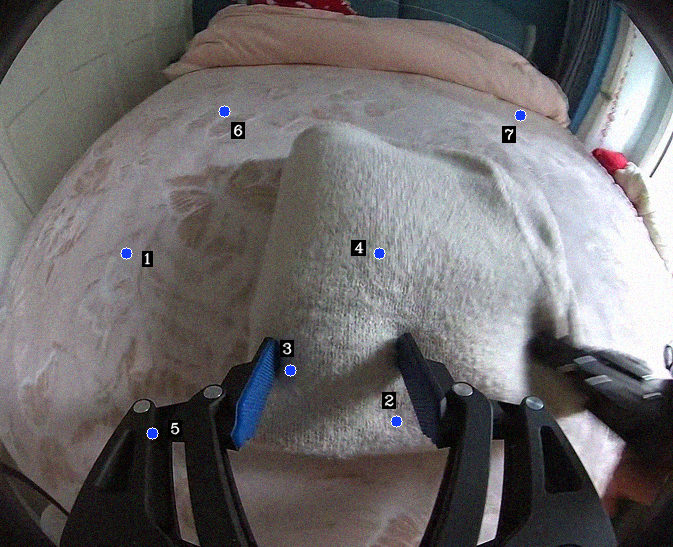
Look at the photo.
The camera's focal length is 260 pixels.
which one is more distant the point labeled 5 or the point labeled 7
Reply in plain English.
Of the pair the point labeled 5 and the point labeled 7, the one farther out is the point labeled 7.

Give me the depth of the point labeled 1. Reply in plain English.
The point labeled 1 sits 17.8 cm from the camera.

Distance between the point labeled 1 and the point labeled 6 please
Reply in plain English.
As the crow flies, the point labeled 1 to the point labeled 6 is 29.8 cm.

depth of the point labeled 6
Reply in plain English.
The z-distance from the camera to the point labeled 6 is 33.9 cm.

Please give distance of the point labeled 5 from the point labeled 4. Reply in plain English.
Between the point labeled 5 and the point labeled 4, the distance is 11.8 cm.

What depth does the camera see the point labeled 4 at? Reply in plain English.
Judging by eye, the point labeled 4 is 12.5 cm from the camera.

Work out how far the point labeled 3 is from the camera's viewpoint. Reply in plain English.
Looking through the camera, the point labeled 3 is about 10.4 cm away.

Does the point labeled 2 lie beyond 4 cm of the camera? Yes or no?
Yes.

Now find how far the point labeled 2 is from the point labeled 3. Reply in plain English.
The distance of the point labeled 3 from the point labeled 2 is about 5.1 cm.

